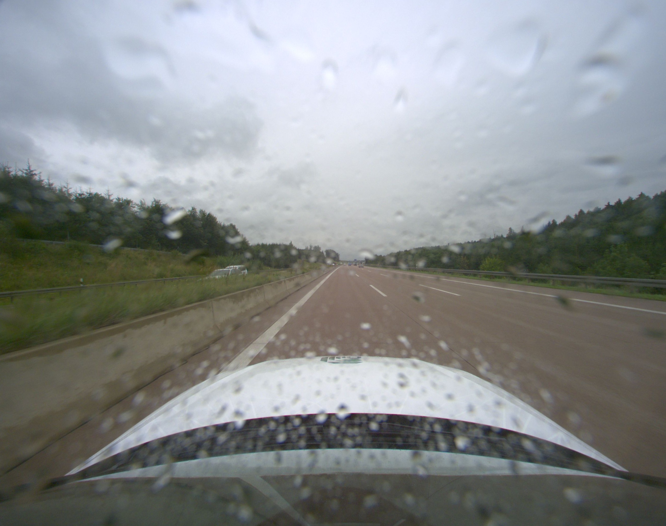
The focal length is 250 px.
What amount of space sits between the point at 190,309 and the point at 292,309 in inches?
159

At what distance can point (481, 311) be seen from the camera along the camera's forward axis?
7.67m

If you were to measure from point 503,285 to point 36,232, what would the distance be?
53570 millimetres

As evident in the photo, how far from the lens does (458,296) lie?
1113cm

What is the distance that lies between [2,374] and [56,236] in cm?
5016

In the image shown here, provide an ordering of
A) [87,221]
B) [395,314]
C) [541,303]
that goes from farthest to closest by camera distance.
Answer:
[87,221] > [541,303] > [395,314]

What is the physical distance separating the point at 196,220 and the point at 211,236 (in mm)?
5672

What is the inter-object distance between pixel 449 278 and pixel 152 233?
58923 millimetres

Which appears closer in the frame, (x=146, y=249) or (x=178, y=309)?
(x=178, y=309)

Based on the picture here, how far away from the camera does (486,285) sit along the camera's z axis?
16.1 m

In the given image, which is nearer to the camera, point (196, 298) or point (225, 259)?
point (196, 298)

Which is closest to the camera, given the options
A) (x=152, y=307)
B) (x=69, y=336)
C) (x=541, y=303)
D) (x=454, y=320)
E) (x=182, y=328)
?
(x=69, y=336)

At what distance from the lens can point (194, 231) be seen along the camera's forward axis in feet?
205

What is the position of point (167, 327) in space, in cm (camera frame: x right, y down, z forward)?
(-266, 102, 389)

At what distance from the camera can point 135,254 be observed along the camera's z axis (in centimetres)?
3951

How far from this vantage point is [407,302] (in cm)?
954

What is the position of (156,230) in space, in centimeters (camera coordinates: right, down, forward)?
(-3817, -641, 5253)

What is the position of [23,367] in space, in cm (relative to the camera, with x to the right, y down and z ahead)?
(-269, 90, 213)

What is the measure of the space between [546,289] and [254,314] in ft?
50.1

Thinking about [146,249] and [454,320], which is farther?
[146,249]

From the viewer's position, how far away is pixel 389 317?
6.94 metres

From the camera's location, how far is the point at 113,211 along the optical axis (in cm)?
4473

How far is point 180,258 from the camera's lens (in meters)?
48.0
